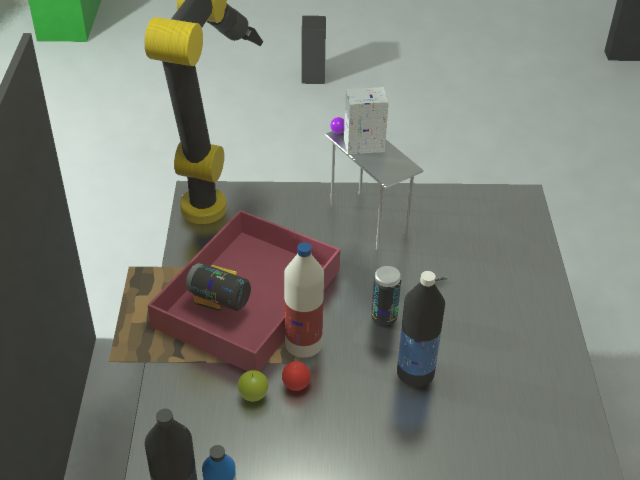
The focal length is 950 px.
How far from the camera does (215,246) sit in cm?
242.6

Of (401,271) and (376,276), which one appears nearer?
(376,276)

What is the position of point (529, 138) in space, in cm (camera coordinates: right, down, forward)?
(89.1, -43.2, 403.7)

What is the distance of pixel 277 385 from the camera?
2159mm

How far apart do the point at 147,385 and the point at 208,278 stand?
11.18 inches

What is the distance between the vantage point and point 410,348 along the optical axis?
2084mm

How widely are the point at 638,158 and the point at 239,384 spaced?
2470 mm

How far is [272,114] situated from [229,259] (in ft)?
5.860

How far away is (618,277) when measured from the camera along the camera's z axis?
11.216 feet

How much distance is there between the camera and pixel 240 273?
241.8cm

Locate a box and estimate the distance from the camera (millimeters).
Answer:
(365, 120), 2352 millimeters

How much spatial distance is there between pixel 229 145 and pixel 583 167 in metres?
1.465

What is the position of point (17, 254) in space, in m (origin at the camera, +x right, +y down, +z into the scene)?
(-0.733, 0.035, 2.298)

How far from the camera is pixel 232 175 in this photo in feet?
12.529

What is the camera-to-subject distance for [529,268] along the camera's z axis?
245.6 cm

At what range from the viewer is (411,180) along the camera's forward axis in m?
2.412

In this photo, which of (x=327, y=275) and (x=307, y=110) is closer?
(x=327, y=275)

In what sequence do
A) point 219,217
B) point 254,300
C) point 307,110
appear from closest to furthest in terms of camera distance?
point 254,300
point 219,217
point 307,110
